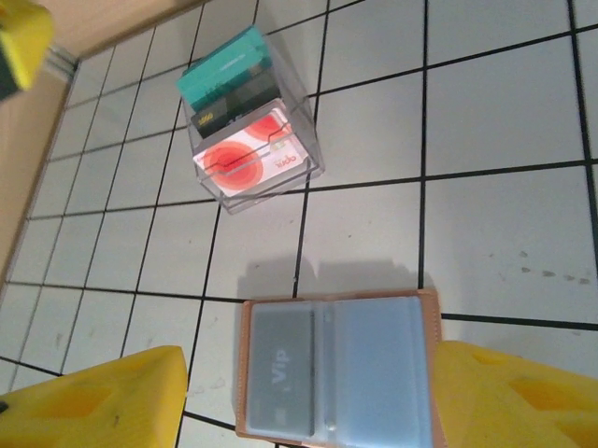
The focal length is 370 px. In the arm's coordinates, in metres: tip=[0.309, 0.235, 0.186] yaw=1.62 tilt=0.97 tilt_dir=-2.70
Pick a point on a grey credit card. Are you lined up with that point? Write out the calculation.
Grey credit card: at (281, 343)
Where the gripper would land if it went straight down: (442, 375)
Offset right in the picture: about -0.113 m
Offset up in the picture: about 0.026 m
Picture right, in the arm's axes = (cos(yaw), sin(yaw)) = (cos(1.62), sin(1.62)) = (-0.049, 0.999)
Picture up, in the arm's axes = (-sin(yaw), cos(yaw)) = (-0.999, -0.049)
Move = offset right * picture right + offset up * picture up = -0.113 * (-0.049, 0.999) + 0.026 * (-0.999, -0.049) = (-0.020, -0.114) m
New position = tip + move = (0.309, 0.235) + (-0.020, -0.114) = (0.289, 0.121) m
Length of the move = sqrt((-0.020)^2 + (-0.114)^2) = 0.116 m
Lined up (within 0.02 m)? 0.116 >= 0.02, so no
